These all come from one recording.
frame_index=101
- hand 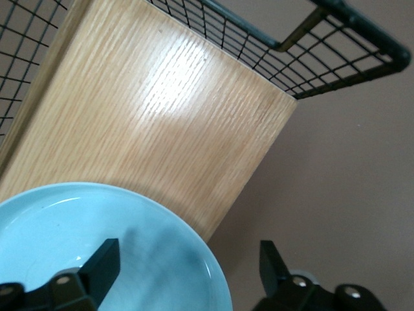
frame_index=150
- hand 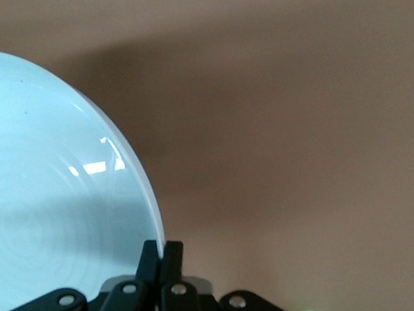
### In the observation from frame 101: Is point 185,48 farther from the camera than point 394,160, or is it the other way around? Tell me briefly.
That's point 394,160.

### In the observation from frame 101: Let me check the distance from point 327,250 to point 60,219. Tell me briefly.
approx 332 millimetres

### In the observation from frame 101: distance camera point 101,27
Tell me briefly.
About 155 millimetres from the camera.

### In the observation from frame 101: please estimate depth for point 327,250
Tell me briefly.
It's about 345 millimetres away.

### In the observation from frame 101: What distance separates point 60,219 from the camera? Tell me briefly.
Estimated at 160 millimetres.

